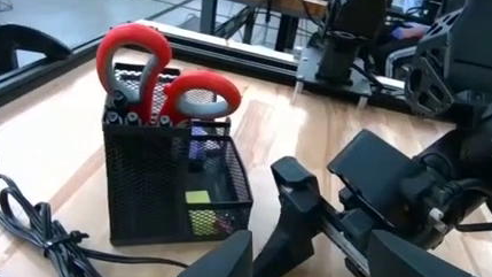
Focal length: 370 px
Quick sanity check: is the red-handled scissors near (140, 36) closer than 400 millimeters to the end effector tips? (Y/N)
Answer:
Y
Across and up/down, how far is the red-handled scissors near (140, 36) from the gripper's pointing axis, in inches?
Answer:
3.2 inches to the left and 2.4 inches up
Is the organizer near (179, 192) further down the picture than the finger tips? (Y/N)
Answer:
N
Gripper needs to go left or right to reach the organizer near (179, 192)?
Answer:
left
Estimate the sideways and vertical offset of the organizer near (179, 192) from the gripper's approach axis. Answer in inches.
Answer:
3.3 inches to the left and 1.5 inches down
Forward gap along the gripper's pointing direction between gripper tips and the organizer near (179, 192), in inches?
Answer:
5.8 inches
